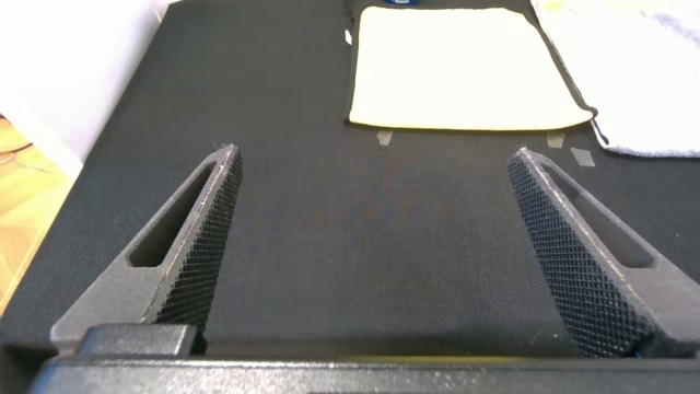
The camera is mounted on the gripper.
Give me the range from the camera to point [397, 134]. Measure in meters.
around 0.446 m
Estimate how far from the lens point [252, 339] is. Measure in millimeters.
around 294 mm
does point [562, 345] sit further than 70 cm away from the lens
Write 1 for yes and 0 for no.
0
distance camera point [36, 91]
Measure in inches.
around 14.7 in
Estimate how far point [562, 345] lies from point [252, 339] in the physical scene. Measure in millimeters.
around 260 mm
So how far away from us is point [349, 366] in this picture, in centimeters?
around 5.0 cm
